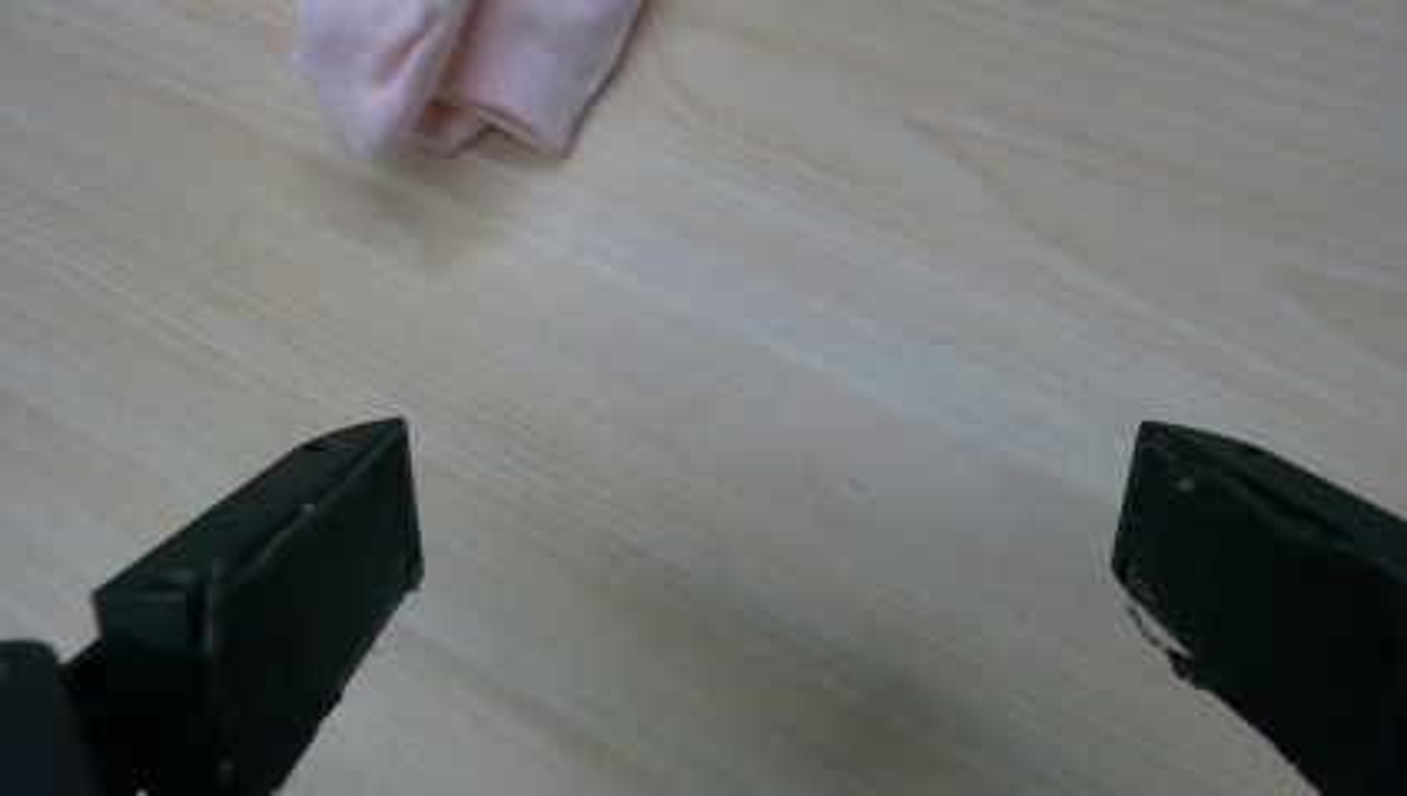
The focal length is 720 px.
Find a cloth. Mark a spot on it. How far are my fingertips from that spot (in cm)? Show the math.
Where the fingertips would meet: at (759, 439), depth ~ 11.2 cm
Cloth: at (433, 71), depth ~ 15.2 cm
Forward = object depth - fingertip depth = 15.2 - 11.2 = 4.0 cm
Right of the fingertips ~ -6.6 cm
Down from the fingertips ~ -7.6 cm
Distance = sqrt(forward**2 + right**2 + down**2) = sqrt(4.0**2 + (-6.6)**2 + (-7.6)**2) = 10.8 cm
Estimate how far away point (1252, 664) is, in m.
0.07
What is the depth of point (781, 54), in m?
0.18
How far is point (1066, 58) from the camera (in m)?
0.18
